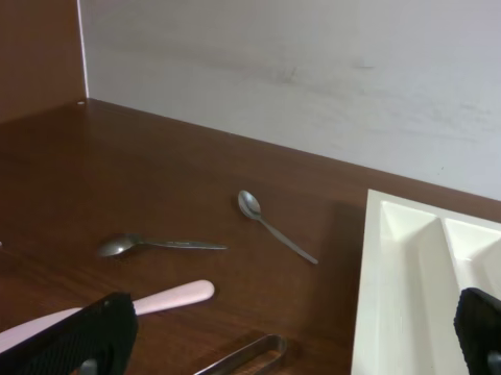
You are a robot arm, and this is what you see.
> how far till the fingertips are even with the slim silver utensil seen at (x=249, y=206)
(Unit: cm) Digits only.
31.2
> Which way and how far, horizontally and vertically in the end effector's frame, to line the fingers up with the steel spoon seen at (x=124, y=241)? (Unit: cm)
left by 17.5 and down by 12.5
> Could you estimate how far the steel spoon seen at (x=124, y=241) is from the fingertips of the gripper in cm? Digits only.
30.2
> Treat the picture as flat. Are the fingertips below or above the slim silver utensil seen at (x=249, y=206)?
below
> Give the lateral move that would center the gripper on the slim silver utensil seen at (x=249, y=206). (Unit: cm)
left by 6.3
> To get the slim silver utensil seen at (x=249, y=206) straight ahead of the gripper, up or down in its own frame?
down
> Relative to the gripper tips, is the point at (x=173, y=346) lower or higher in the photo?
lower
